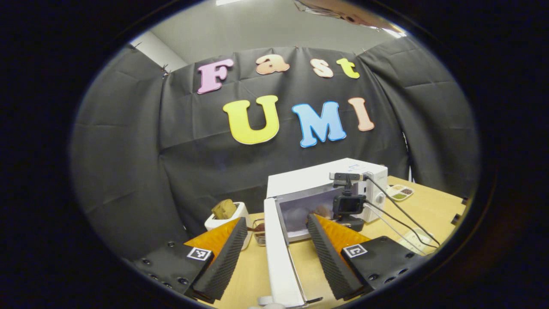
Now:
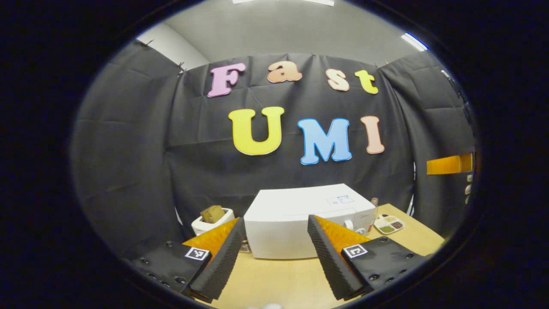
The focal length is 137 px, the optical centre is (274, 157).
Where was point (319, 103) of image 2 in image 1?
[308, 89]
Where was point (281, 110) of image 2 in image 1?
[275, 97]
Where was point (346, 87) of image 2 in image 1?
[331, 74]
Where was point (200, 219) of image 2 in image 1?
[213, 217]
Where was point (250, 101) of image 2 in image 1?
[243, 93]
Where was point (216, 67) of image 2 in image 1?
[203, 65]
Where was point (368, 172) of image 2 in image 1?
[364, 149]
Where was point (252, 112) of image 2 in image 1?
[247, 103]
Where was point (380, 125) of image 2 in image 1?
[366, 105]
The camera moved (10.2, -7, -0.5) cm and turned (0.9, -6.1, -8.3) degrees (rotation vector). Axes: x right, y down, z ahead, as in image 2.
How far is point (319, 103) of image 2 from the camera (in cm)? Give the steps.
In image 1: (308, 89)
Lens distortion: too large to triangulate
Estimated depth ≈ 82.4 cm
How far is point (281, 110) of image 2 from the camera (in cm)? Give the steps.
In image 1: (275, 97)
Lens distortion: too large to triangulate
Estimated depth ≈ 81.6 cm
